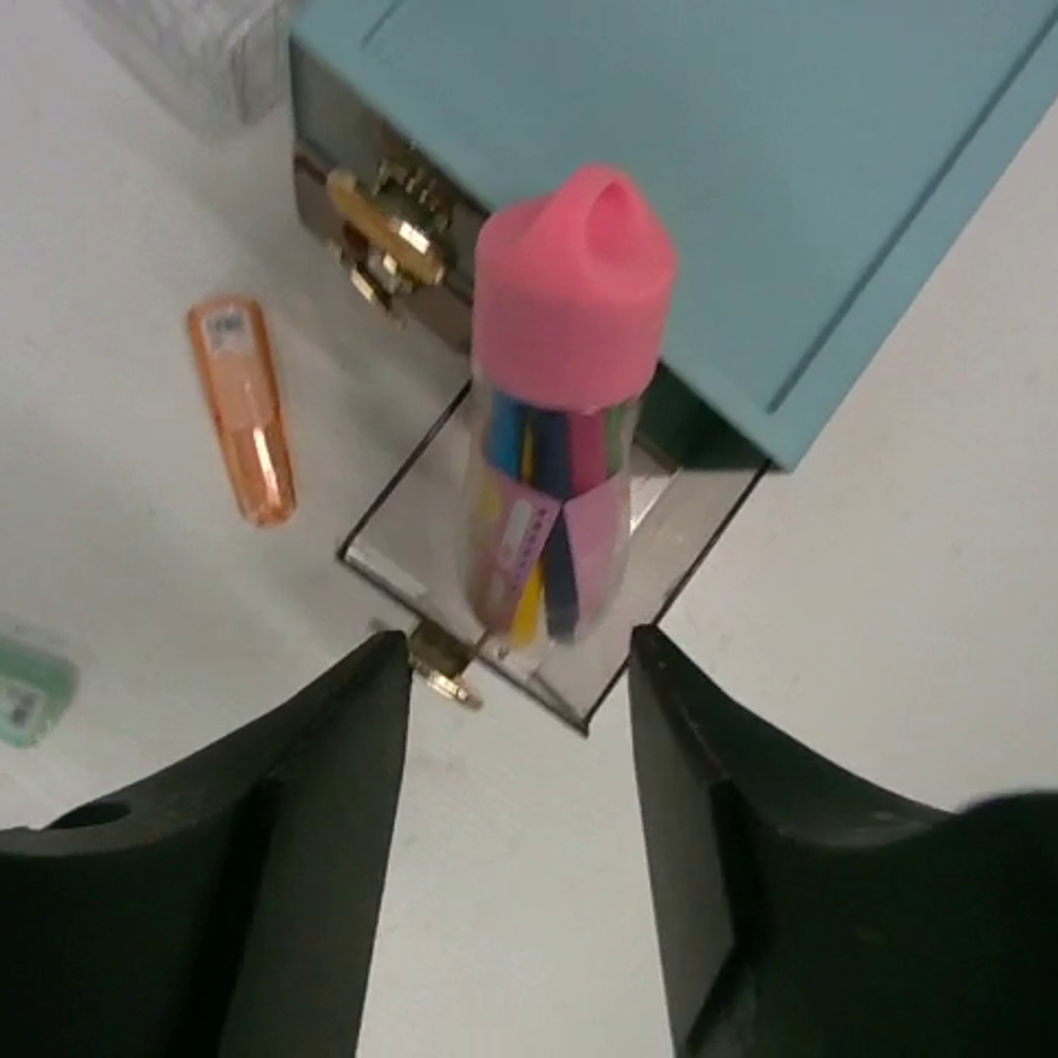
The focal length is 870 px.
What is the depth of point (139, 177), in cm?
31.9
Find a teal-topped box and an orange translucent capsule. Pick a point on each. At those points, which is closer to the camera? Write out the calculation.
Teal-topped box: at (816, 144), depth ≈ 23.0 cm
Orange translucent capsule: at (228, 329), depth ≈ 31.7 cm
Compare the depths: 23.0 < 31.7
Closer: teal-topped box
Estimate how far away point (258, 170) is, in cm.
33.0
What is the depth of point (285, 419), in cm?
33.7
